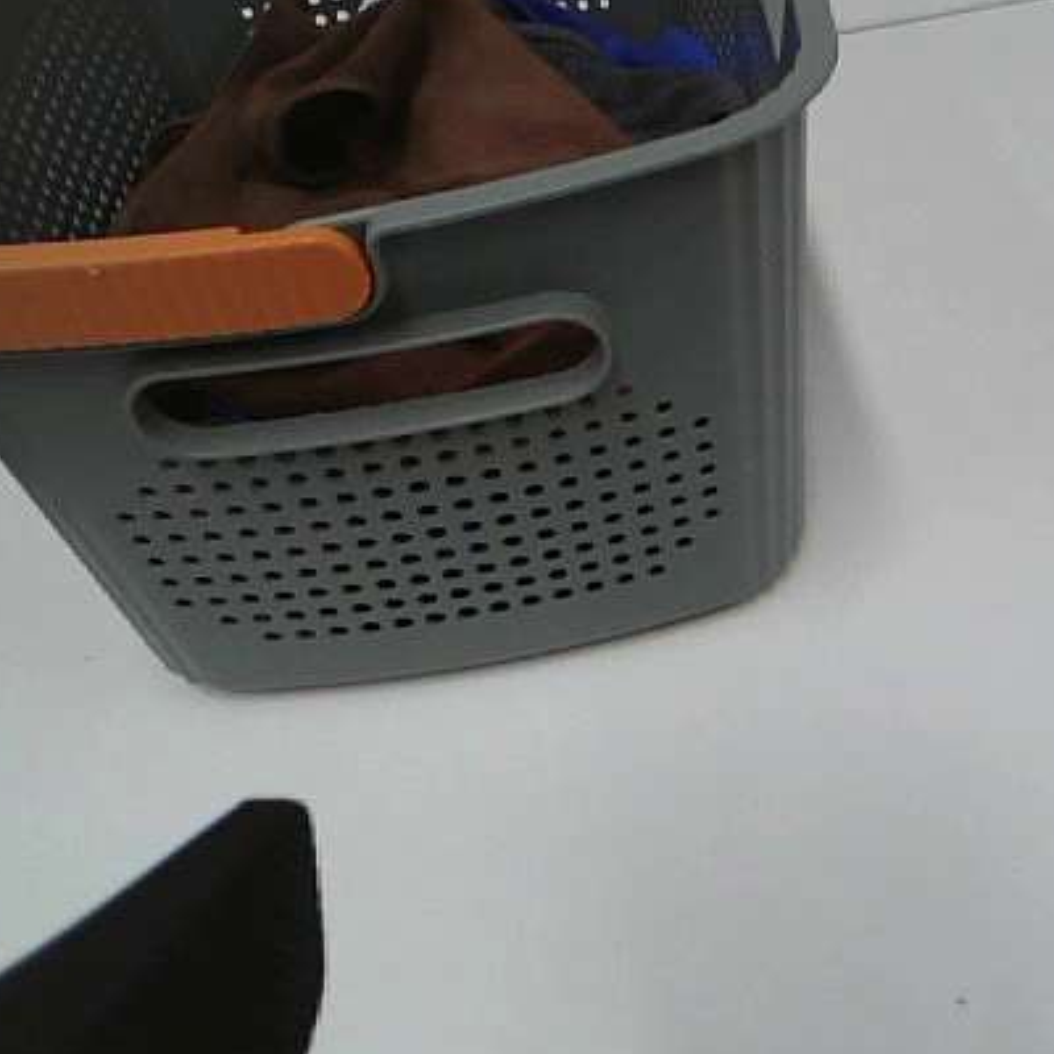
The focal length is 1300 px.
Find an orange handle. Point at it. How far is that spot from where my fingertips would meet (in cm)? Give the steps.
Where the fingertips would meet: at (710, 887), depth: about 12.1 cm
Orange handle: at (111, 280), depth: about 29.4 cm
Ahead = object depth - fingertip depth = 29.4 - 12.1 = 17.3 cm
Right of the fingertips: about -13.4 cm
Down from the fingertips: about -9.1 cm
Straight-line distance = sqrt(ahead^2 + right^2 + down^2) = sqrt(17.3^2 + (-13.4)^2 + (-9.1)^2) = 23.7 cm
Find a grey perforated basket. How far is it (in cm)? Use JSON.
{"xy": [454, 509], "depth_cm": 37.7}
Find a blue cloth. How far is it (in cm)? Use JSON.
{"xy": [625, 51], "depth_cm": 58.5}
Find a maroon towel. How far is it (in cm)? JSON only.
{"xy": [386, 101], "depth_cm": 44.0}
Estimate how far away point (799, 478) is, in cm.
43.8
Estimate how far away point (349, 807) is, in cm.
41.8
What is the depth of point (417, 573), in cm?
39.8
